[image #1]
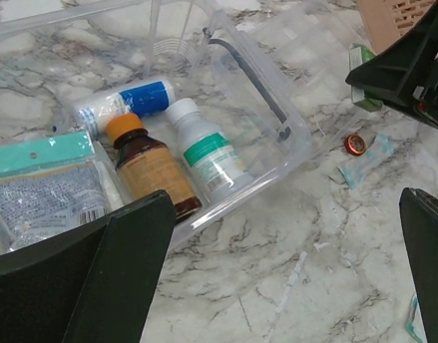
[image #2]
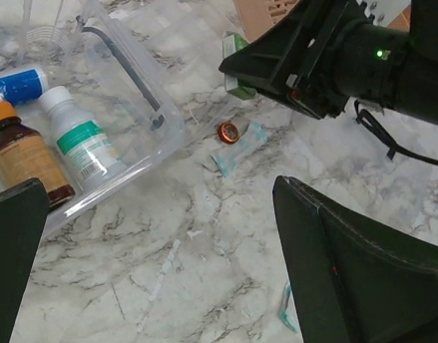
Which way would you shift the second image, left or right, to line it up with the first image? right
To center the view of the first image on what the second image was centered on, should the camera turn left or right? right
